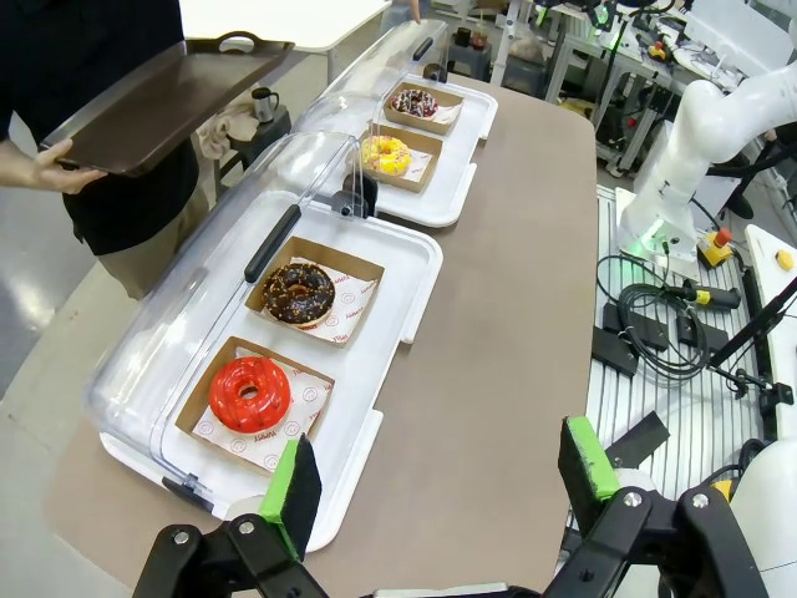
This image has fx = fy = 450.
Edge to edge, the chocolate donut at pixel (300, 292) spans 4 in.
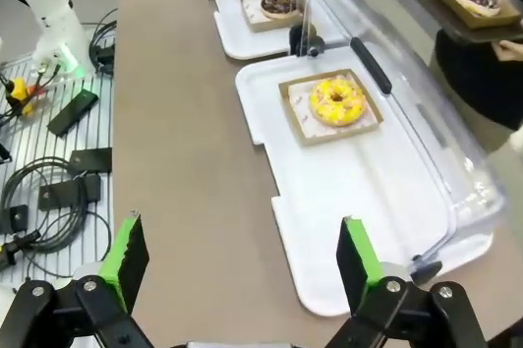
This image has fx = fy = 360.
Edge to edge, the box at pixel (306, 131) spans 6 in.
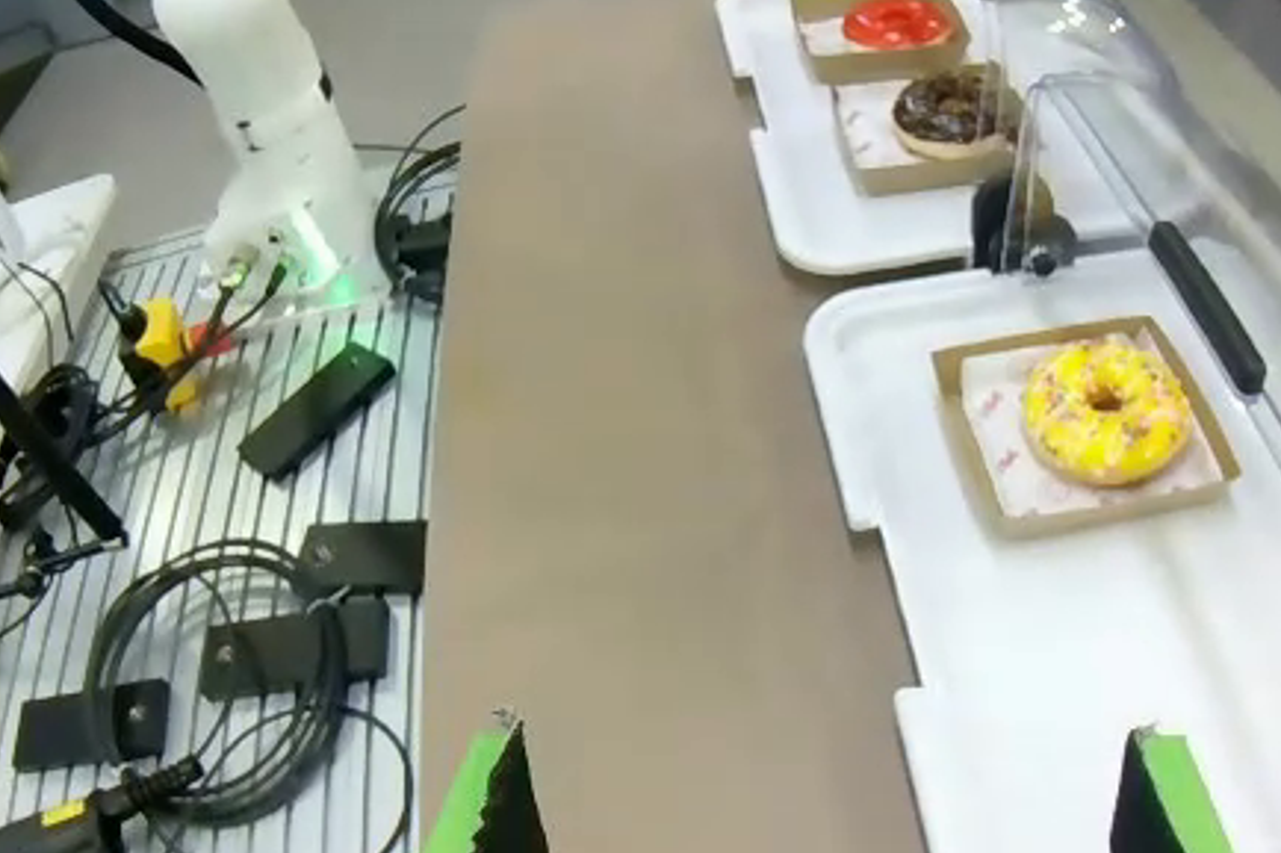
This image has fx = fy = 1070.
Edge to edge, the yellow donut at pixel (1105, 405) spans 4 in.
